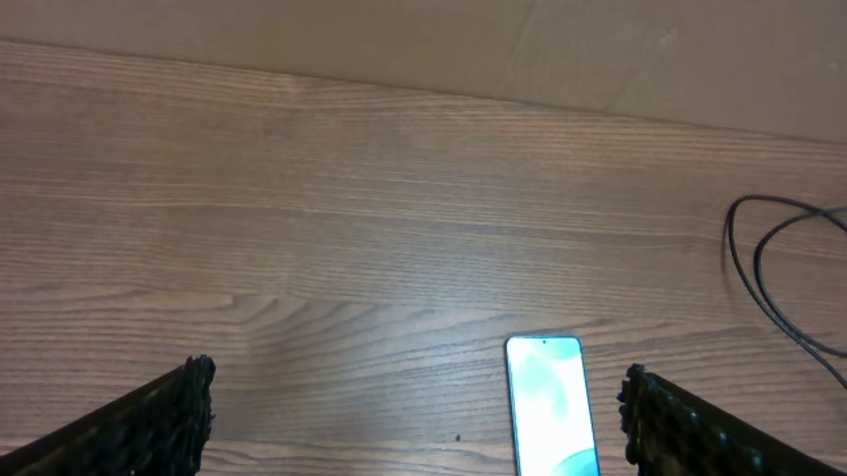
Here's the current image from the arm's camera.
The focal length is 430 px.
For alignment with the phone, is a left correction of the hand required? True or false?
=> false
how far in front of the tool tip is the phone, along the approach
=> 23.1 centimetres or so.
